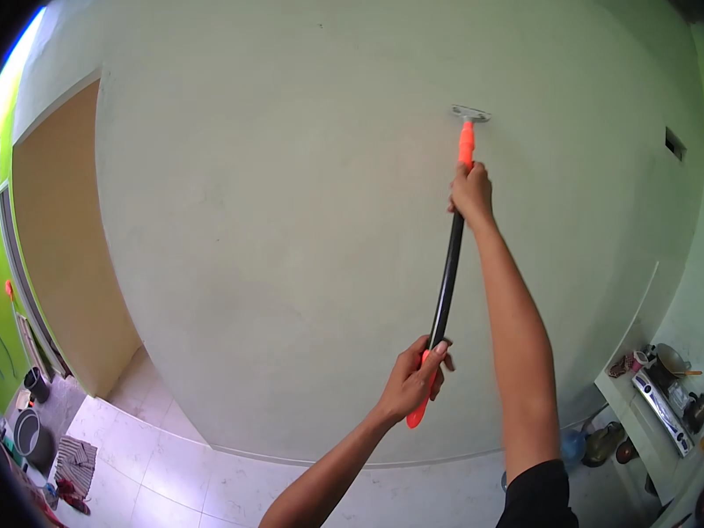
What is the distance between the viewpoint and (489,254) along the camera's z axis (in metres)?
0.342

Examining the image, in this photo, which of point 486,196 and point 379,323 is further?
point 379,323

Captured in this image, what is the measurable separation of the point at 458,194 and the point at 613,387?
1.567m

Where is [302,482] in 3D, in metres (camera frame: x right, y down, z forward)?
(-0.076, 0.303, 0.280)

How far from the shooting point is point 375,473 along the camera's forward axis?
4.095 feet

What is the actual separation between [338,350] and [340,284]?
9.76 inches

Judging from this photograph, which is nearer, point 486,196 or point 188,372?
point 486,196

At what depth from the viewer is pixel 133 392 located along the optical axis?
63.96 inches

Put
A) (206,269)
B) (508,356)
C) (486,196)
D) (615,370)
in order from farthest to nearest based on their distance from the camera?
(615,370), (206,269), (486,196), (508,356)

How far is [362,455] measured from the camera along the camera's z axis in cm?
30.6

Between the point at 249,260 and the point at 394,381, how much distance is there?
0.492 meters

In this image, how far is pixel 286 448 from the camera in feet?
3.933

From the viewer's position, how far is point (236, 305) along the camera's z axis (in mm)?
738

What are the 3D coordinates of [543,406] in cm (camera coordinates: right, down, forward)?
(22.1, 17.0, 22.6)

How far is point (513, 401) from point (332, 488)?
27.0 cm

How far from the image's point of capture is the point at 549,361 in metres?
0.256

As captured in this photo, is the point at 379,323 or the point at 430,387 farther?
the point at 379,323

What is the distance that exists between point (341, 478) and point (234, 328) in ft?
2.001

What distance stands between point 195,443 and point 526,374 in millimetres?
1878

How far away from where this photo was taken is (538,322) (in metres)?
0.282

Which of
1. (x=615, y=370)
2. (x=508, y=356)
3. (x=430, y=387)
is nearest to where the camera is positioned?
(x=508, y=356)

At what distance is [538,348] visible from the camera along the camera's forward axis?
26.4cm

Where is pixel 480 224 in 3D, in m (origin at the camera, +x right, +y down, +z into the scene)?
(0.185, -0.058, 0.357)
